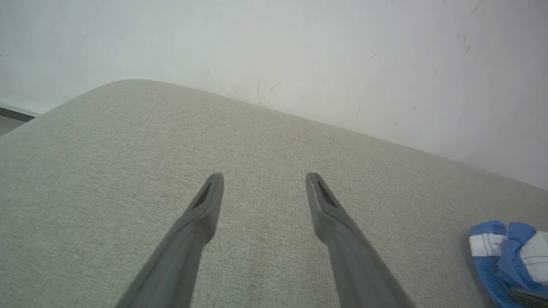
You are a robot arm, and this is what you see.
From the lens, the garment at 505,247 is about 18.3 cm away.
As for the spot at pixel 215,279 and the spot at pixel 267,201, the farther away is the spot at pixel 267,201.
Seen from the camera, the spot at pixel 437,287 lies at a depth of 18.7 cm.
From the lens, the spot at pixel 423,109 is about 51.5 cm away.
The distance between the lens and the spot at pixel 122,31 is 52.1 cm.
